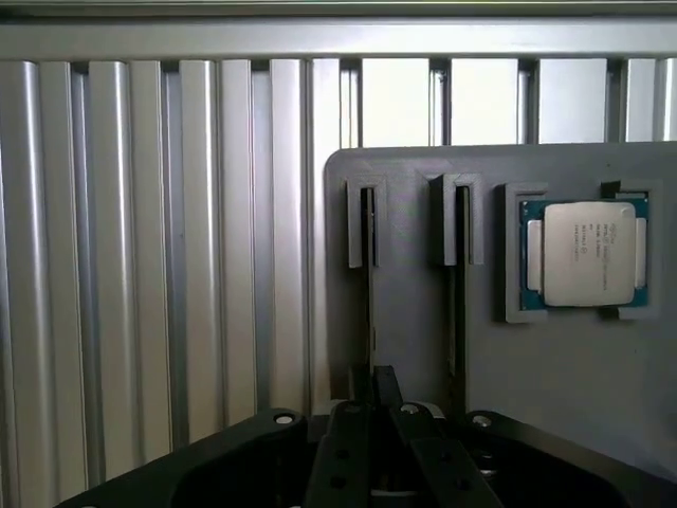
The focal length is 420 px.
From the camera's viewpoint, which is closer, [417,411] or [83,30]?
[417,411]

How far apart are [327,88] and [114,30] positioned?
0.098m

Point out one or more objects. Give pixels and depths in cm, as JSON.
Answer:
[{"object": "holder", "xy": [571, 393], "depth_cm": 18.4}, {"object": "square silver processor", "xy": [587, 255], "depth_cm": 16.7}, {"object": "ram", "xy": [367, 279], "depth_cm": 17.3}]

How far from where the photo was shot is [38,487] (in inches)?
7.57

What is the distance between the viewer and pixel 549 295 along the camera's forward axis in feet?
0.552

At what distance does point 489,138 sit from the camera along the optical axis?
185mm

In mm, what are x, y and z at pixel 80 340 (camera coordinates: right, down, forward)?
(-118, 38, 190)

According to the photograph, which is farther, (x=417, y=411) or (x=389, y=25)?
(x=389, y=25)

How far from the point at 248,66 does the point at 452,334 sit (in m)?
0.147

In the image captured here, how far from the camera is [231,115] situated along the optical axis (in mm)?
186

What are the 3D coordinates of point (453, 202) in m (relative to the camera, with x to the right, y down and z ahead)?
(0.044, -0.021, 0.158)

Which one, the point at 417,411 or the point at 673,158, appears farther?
the point at 673,158

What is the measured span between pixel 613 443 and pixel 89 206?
0.260 m

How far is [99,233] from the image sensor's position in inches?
7.39

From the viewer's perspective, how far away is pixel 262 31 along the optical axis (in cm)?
18.4

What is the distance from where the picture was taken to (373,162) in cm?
18.0

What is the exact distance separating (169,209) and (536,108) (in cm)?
17.2

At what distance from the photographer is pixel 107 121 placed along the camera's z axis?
18.5cm
